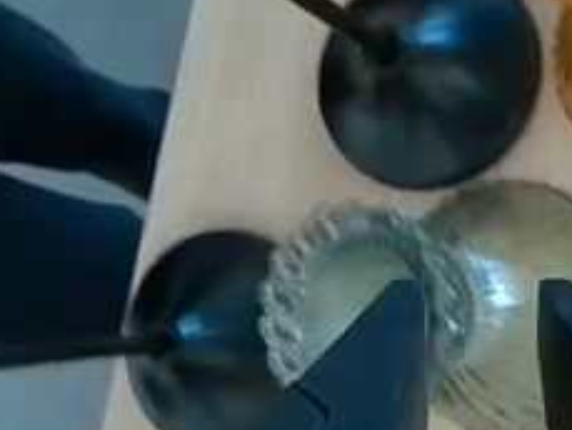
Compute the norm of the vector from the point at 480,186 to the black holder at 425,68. 3.7 centimetres
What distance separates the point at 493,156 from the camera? 21.4 centimetres
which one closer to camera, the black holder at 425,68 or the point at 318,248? the point at 318,248
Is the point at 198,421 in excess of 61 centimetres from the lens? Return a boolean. false
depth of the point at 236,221 26.3 centimetres
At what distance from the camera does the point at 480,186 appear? 21.9 centimetres
